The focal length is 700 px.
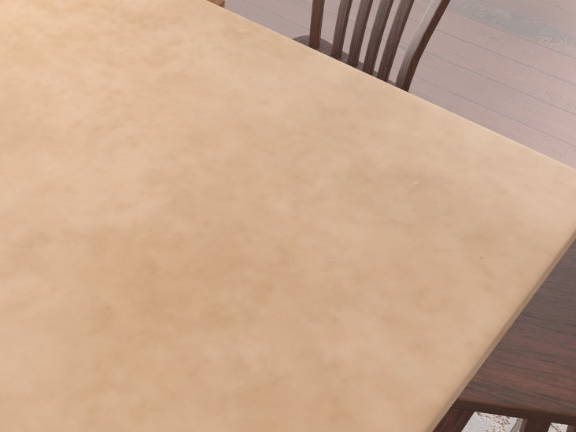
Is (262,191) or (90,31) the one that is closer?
(262,191)

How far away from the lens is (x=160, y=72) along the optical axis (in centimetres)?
89

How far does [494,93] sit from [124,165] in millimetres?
2494

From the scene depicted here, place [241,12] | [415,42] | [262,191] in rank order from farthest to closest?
1. [241,12]
2. [415,42]
3. [262,191]

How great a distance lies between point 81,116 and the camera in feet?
2.72

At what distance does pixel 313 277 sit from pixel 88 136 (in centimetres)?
33

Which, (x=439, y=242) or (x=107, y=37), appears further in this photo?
(x=107, y=37)

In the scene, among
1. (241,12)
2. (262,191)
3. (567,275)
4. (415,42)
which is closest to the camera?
(262,191)

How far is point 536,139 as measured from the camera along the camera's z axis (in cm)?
278

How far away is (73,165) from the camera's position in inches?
30.3

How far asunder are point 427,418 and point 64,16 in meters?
0.75

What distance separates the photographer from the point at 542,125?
284 centimetres

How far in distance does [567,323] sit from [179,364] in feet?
2.49

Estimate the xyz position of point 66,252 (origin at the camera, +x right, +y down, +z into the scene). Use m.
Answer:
(-0.22, 0.04, 0.68)

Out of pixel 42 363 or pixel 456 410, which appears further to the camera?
pixel 456 410

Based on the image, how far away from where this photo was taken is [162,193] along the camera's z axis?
74cm

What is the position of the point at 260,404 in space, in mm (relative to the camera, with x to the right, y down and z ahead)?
(-23, 155, 577)

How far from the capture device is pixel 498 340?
0.66 metres

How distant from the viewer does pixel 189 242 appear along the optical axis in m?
0.70

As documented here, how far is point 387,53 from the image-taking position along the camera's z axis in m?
1.52

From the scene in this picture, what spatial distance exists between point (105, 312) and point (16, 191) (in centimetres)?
20

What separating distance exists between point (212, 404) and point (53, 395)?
0.43 feet

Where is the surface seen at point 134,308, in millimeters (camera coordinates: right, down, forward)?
(-142, 86, 638)
